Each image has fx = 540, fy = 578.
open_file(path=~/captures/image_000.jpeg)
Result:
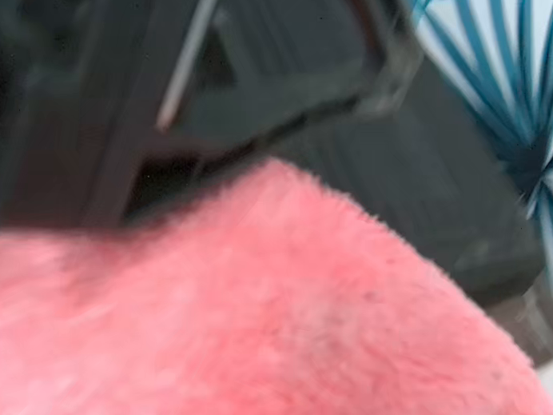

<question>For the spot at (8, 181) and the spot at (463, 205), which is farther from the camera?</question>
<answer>the spot at (463, 205)</answer>
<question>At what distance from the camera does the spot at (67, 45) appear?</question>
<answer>about 0.069 metres</answer>
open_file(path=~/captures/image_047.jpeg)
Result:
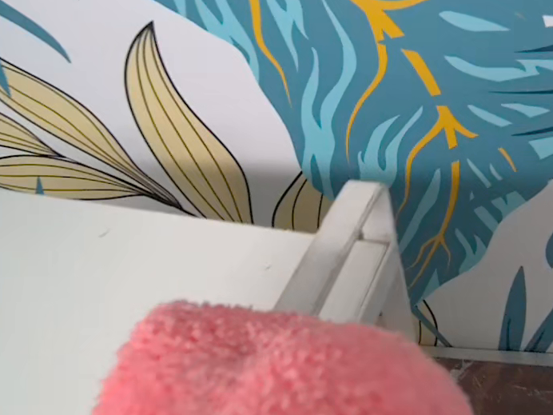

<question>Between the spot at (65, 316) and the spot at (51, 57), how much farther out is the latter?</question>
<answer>about 0.296 metres</answer>
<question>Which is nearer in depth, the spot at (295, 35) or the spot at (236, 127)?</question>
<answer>the spot at (295, 35)</answer>
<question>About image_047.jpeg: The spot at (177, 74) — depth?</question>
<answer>about 0.464 metres</answer>
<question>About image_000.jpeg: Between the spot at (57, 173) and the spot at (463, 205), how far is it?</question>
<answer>about 0.372 metres</answer>
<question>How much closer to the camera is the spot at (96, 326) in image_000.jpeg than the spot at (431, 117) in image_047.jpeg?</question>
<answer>0.336 metres</answer>
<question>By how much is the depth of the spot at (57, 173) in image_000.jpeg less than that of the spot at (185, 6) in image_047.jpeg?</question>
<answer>0.352 metres</answer>
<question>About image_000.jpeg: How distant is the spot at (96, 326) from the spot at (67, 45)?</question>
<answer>about 0.033 metres</answer>
